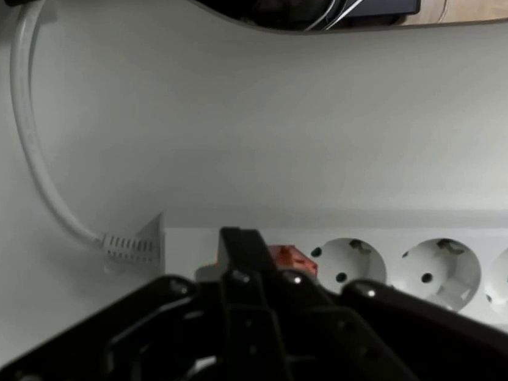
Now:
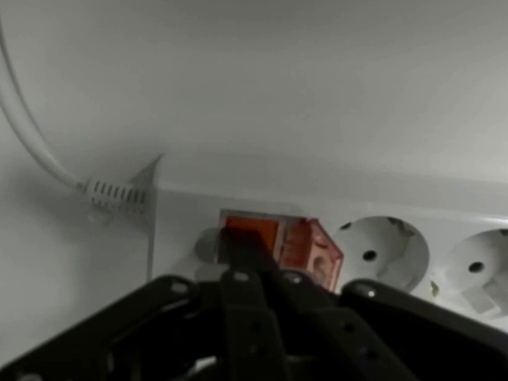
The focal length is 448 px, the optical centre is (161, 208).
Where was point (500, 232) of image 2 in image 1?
[437, 244]
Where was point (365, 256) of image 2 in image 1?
[338, 278]
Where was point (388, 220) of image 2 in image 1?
[350, 244]
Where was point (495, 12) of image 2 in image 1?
[399, 88]
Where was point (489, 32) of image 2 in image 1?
[398, 102]
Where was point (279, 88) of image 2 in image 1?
[252, 152]
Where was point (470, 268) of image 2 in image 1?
[422, 279]
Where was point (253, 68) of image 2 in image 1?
[230, 138]
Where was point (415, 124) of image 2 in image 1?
[358, 172]
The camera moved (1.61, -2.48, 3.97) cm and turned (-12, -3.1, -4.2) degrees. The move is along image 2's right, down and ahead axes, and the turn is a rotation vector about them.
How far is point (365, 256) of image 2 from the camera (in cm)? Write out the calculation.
In image 1: (338, 278)
Lens distortion: small
Corrected for the turn = (338, 278) rotated by (12, 3.1, 4.2) degrees = (362, 198)
Disparity in y = 198 - 256 = -58 px
Pixels from centre = 198 - 208 = -10 px
Depth = (focal length · move down - pixels from centre · move ahead) / disparity = (448 · (-2.48) - (-10) · 3.97) / (-58) = (-1111.04 - (-39.7)) / (-58) = -1071.34 / (-58) = 18.5 cm
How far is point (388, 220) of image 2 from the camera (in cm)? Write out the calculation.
In image 1: (350, 244)
Lens distortion: small
Corrected for the turn = (350, 244) rotated by (12, 3.1, 4.2) degrees = (380, 165)
Disparity in y = 165 - 220 = -55 px
Pixels from centre = 165 - 208 = -43 px
Depth = (focal length · move down - pixels from centre · move ahead) / disparity = (448 · (-2.48) - (-43) · 3.97) / (-55) = (-1111.04 - (-170.71)) / (-55) = -940.33 / (-55) = 17.1 cm
